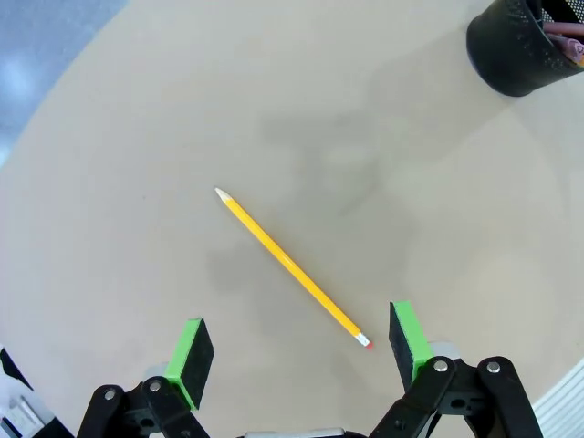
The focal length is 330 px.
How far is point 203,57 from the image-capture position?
0.814 ft

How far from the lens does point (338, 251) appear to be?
26.3 centimetres

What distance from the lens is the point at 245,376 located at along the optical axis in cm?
28.7

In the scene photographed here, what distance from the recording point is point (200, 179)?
263 millimetres

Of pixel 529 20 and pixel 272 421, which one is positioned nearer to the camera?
pixel 529 20

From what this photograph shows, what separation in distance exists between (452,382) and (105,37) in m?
0.369

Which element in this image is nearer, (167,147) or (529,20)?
(529,20)

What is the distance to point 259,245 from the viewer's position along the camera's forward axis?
26.7 centimetres

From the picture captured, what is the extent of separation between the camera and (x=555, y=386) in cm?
26.4

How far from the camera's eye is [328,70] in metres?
0.242

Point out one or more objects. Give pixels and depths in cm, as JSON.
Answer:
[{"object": "yellow pencil", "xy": [289, 264], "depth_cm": 26.2}]

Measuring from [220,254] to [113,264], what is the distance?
112 mm

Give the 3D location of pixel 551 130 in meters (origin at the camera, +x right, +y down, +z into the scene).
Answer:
(0.237, -0.088, 0.230)

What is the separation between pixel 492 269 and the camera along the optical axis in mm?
254

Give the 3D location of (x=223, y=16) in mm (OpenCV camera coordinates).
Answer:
(-61, -180, 241)

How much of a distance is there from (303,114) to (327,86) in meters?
0.030

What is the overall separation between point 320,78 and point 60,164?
0.265 meters

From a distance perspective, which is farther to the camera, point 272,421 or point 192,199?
point 272,421
